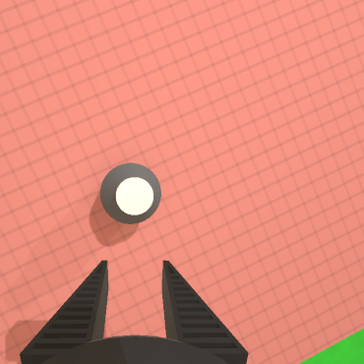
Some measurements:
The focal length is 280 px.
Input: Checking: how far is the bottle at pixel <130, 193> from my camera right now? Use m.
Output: 0.220 m
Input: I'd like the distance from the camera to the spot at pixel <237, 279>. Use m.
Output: 0.384 m
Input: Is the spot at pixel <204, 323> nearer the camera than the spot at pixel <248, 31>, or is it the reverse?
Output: The spot at pixel <204, 323>
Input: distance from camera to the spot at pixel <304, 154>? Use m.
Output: 0.406 m
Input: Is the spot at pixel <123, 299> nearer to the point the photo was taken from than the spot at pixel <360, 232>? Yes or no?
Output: Yes
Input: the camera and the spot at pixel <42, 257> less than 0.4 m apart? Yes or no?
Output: Yes
